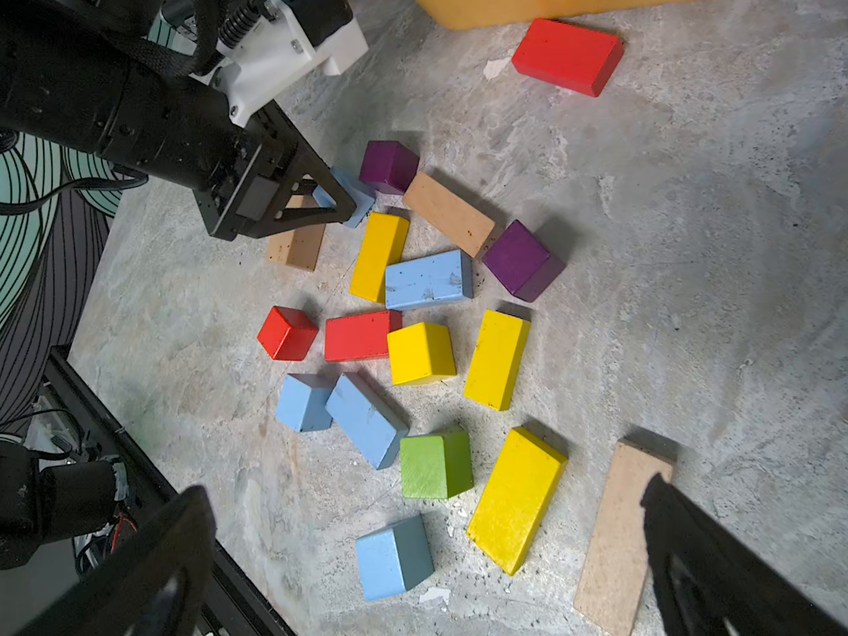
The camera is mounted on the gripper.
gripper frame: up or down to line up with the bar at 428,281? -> It's down.
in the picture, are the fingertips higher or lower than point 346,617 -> In the picture, the fingertips appear higher than point 346,617.
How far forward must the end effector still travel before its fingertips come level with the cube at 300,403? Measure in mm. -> I'd say 164 mm.
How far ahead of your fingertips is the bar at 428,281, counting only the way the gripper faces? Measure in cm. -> I'd say 18.5 cm.
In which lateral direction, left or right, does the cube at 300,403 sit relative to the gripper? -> Left for the cube at 300,403.
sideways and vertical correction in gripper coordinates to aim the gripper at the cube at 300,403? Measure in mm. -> Go 82 mm left and 127 mm down.
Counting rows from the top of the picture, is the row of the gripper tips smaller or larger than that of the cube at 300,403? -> The row number is larger for the gripper tips.
